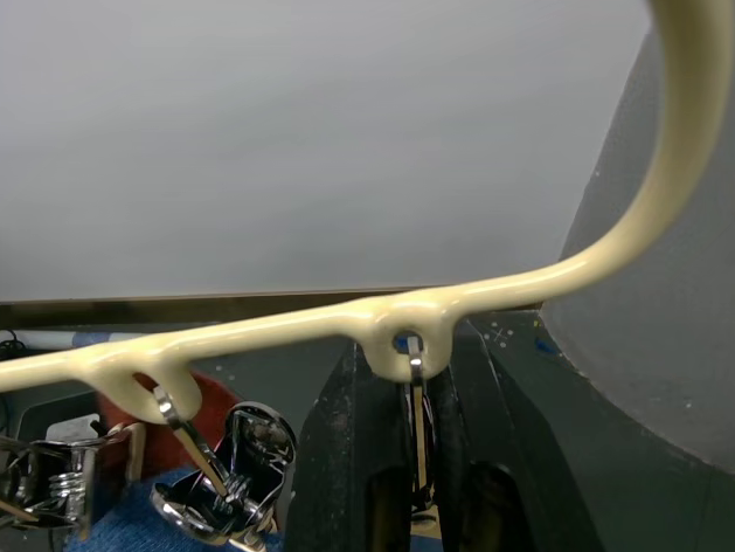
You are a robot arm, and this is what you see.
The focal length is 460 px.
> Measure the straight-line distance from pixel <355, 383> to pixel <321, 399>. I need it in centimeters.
~0.6 centimeters.
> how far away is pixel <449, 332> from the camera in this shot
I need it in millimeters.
~68 millimeters.
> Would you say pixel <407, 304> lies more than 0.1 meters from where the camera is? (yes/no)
No.
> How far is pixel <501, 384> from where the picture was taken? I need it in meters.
~0.072 meters.
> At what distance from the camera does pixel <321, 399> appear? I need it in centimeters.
~7.3 centimeters.
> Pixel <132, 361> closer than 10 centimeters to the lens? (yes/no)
Yes.
